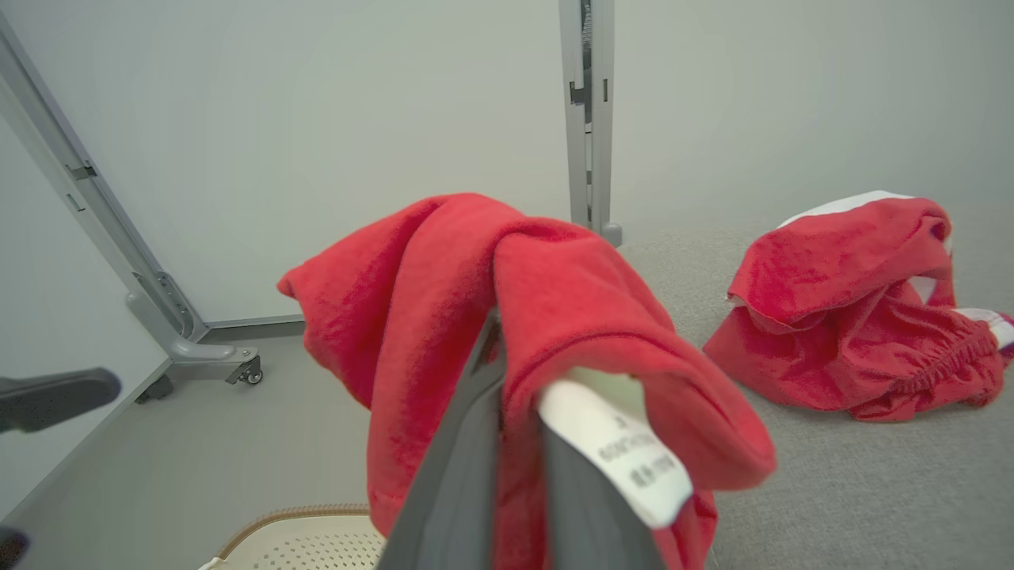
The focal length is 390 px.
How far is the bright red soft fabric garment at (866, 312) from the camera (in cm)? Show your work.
True size ≈ 12.9 cm
Edge pixels: (847, 409), (891, 194)
Size in pixels = √((891 − 847)² + (409 − 194)²) = 219 px
Depth = focal length × true size ÷ size in pixels = 390 × 12.9 ÷ 219 = 23.0 cm
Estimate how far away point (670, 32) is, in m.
0.60
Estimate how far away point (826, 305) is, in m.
0.21
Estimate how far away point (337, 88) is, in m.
0.67
